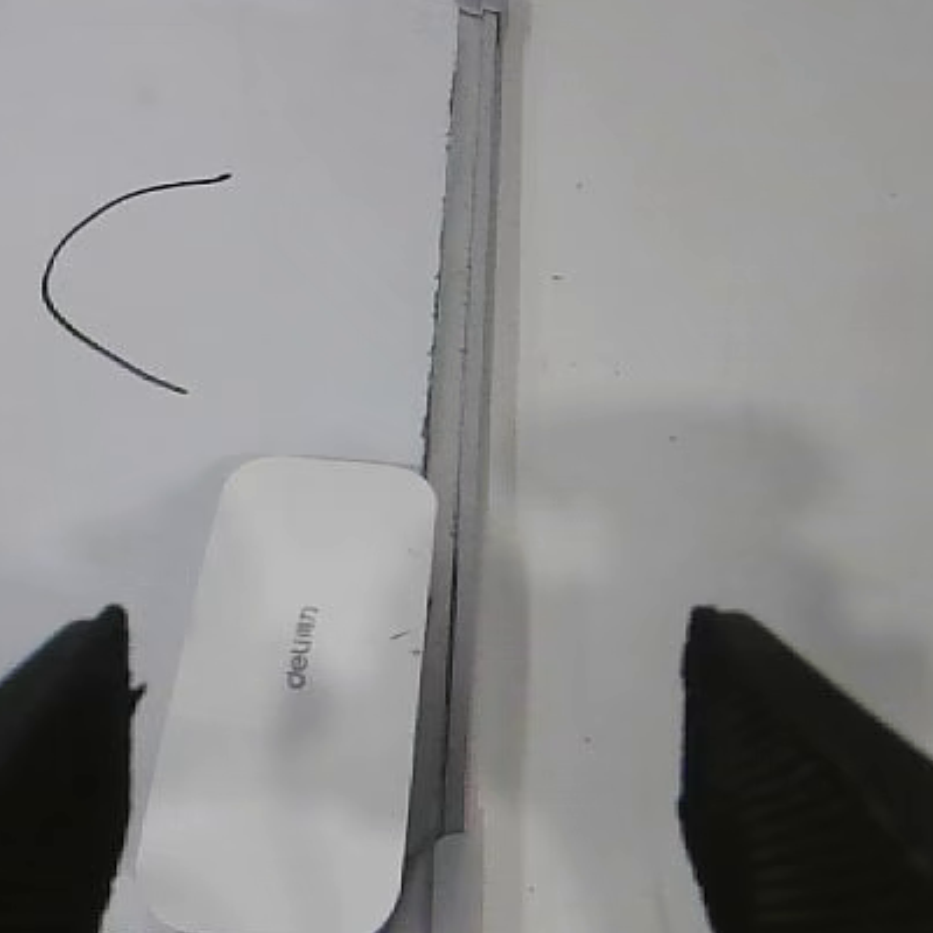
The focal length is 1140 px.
Report the white eraser at (292, 698)'s offset above or below the gripper's aim line in the gripper frame. Answer in centimeters.
=> Down: 10.6 cm.
Compute the distance along the gripper's forward axis from the finger tips to the white eraser at (292, 698). Answer in centimeters.
=> 14.1 cm.
The white eraser at (292, 698) right of the gripper? (yes/no)
=> No.
